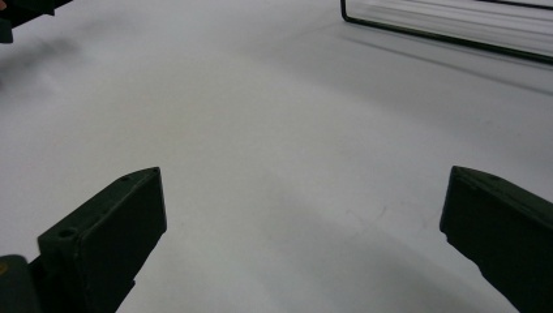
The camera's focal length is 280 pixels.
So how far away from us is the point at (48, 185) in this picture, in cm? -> 20.2cm
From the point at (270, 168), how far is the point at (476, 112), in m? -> 0.124m
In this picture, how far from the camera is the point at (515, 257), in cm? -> 6.7cm
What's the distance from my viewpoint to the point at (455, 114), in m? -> 0.165m
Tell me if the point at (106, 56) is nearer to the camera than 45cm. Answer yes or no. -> yes
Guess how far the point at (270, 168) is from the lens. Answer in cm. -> 16.9cm
